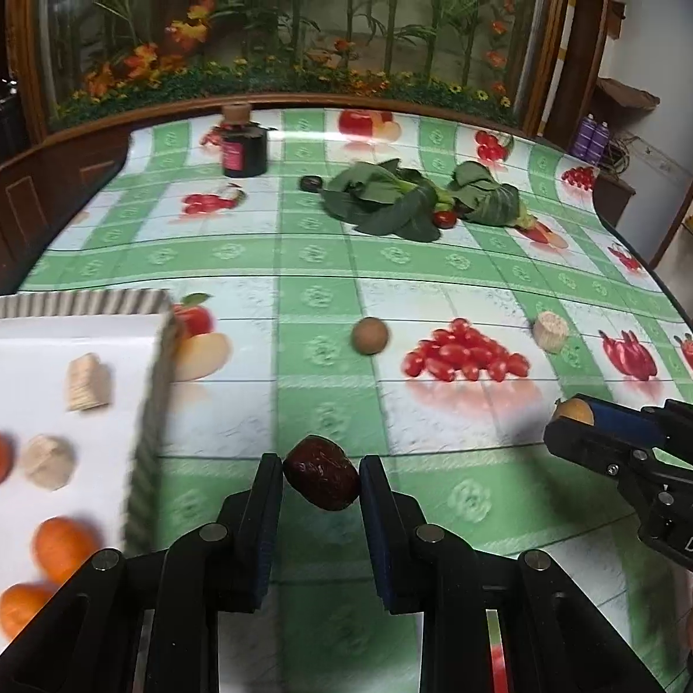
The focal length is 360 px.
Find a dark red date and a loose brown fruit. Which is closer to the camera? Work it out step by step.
Dark red date: pixel (322, 473), depth ≈ 11.4 cm
Loose brown fruit: pixel (370, 336), depth ≈ 20.1 cm
Depths: 11.4 < 20.1
Answer: dark red date
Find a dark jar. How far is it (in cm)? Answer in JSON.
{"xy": [245, 149], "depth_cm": 33.8}
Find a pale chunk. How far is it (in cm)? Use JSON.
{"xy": [551, 331], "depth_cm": 21.6}
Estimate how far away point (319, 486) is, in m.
0.113
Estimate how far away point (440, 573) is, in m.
0.066
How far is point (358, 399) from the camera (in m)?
0.194
